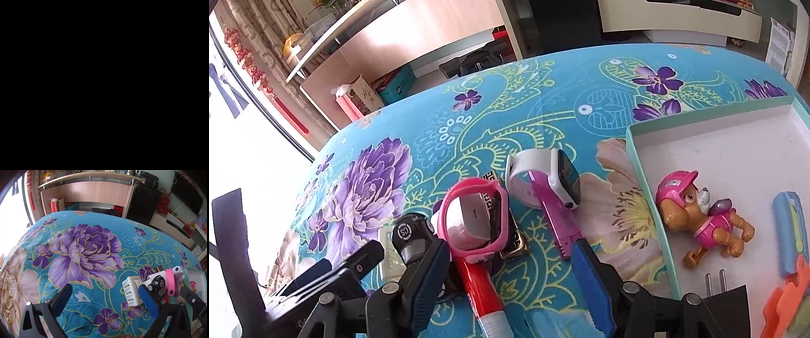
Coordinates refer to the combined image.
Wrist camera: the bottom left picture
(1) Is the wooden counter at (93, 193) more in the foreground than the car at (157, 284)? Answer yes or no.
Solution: No
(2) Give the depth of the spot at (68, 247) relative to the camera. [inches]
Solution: 7.1in
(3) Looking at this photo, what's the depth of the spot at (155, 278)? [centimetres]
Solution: 10.9cm
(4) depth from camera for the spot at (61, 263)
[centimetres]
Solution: 15.6cm
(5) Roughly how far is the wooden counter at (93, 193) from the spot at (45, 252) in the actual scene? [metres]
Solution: 1.311m
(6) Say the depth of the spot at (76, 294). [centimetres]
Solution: 12.6cm
